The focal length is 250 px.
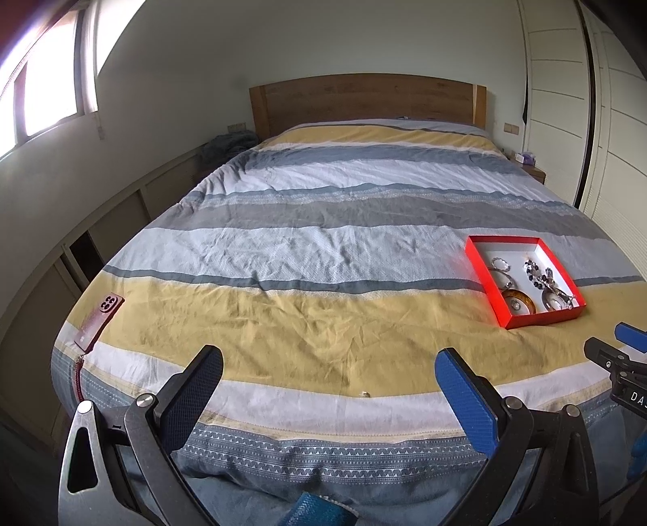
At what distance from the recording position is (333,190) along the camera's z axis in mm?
732

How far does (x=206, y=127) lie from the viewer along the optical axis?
1642mm

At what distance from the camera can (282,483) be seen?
0.178 meters

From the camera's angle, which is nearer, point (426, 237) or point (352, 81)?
point (426, 237)

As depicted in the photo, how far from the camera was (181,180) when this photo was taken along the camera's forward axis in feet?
4.943

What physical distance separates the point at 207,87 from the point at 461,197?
2.128 meters

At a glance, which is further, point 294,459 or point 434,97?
point 434,97

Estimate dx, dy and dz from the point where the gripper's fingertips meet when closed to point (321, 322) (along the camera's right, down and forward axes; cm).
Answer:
(-1.0, 3.2, 22.0)

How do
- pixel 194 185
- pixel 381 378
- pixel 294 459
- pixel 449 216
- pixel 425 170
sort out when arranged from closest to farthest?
1. pixel 294 459
2. pixel 381 378
3. pixel 449 216
4. pixel 425 170
5. pixel 194 185

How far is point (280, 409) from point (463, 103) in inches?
85.52

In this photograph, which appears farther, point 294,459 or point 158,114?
point 158,114

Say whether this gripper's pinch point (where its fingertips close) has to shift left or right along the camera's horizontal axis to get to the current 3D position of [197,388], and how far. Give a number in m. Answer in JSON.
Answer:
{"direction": "left", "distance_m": 0.050}

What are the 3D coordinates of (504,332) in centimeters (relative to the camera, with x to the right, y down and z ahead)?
(25.3, 8.3, 28.5)

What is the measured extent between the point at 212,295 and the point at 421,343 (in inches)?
13.42

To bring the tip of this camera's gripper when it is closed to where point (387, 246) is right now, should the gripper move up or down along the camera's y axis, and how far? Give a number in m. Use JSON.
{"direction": "up", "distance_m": 0.090}

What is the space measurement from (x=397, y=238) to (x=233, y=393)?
41.2cm

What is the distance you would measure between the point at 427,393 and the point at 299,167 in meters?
0.958

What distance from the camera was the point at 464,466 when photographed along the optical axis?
0.167 metres

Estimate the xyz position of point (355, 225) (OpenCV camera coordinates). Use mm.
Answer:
(60, -113, 556)

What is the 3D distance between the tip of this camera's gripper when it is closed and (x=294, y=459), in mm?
165

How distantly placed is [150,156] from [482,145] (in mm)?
2130

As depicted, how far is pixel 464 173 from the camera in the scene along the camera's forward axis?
841mm

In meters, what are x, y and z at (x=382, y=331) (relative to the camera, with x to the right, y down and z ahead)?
(0.071, 0.075, 0.320)

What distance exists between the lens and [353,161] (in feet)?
3.270

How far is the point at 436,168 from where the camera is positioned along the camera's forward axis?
88.9 centimetres

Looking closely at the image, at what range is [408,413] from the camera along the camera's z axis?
0.771 ft

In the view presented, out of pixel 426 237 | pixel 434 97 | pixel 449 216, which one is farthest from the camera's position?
pixel 434 97
